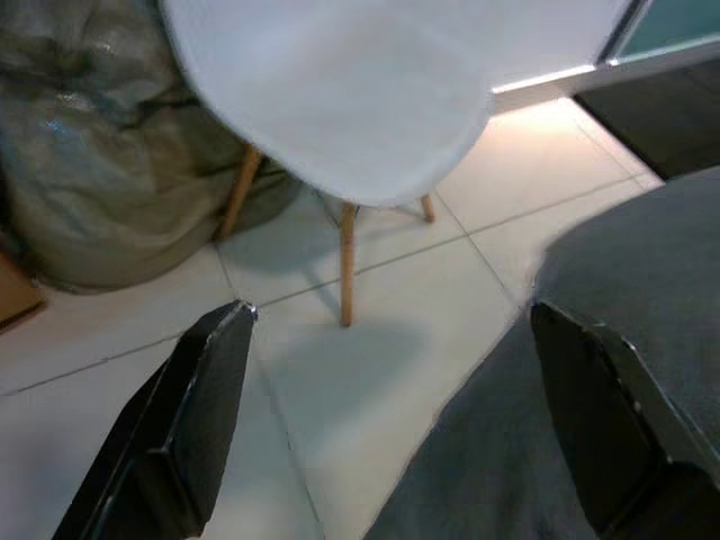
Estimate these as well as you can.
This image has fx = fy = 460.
<question>Depth reading at the spot at (323, 509)?
Options: 16 centimetres | 46 centimetres | 78 centimetres | 27 centimetres</question>
<answer>78 centimetres</answer>
<question>Depth of the spot at (30, 371) from the viewer?
Options: 82 centimetres | 139 centimetres</question>
<answer>82 centimetres</answer>
<question>Could you estimate how far the spot at (87, 88) is from the camera?
Options: 192 centimetres | 65 centimetres | 112 centimetres</question>
<answer>65 centimetres</answer>
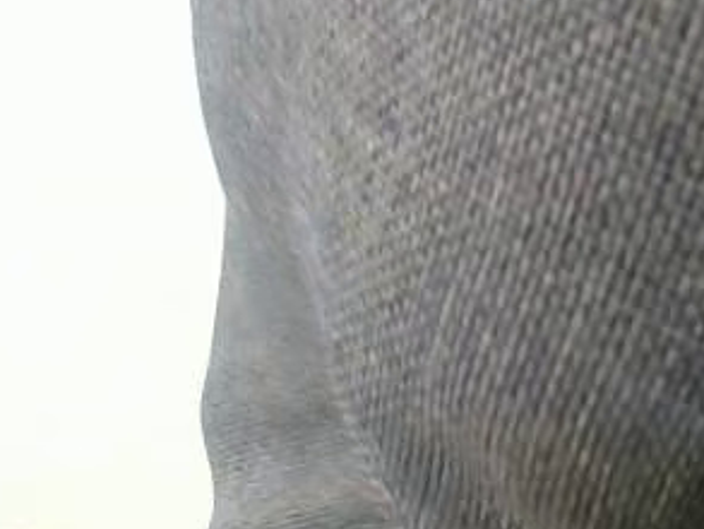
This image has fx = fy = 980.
<question>Depth reading at the spot at (392, 486)?
Options: 2 centimetres | 7 centimetres | 1 centimetre | 4 centimetres</question>
<answer>7 centimetres</answer>
<question>Depth of the spot at (440, 85) from the viewer?
Options: 11 centimetres | 6 centimetres</question>
<answer>6 centimetres</answer>
<question>Could you estimate how far the spot at (323, 13) is from the camera?
Options: 2 centimetres | 7 centimetres | 4 centimetres | 1 centimetre</question>
<answer>7 centimetres</answer>
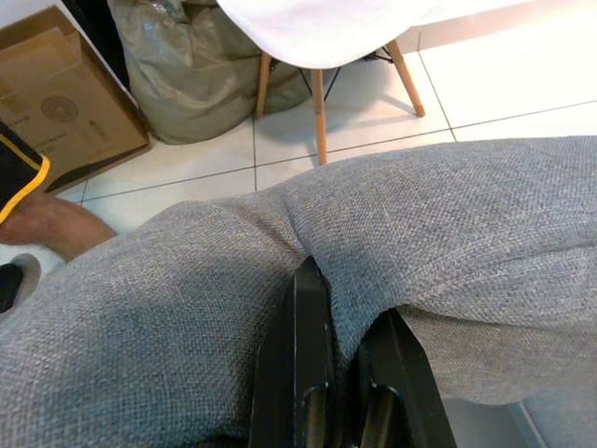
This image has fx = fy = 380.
<question>Depth reading at the spot at (98, 69)?
Options: 260 centimetres | 159 centimetres | 60 centimetres | 98 centimetres</question>
<answer>98 centimetres</answer>
<question>Depth of the spot at (519, 313) from the viewer?
Options: 7 centimetres | 15 centimetres</question>
<answer>7 centimetres</answer>
<question>Could you estimate how far the spot at (425, 329) is from the camera?
Options: 23 centimetres | 14 centimetres | 6 centimetres | 9 centimetres</question>
<answer>9 centimetres</answer>
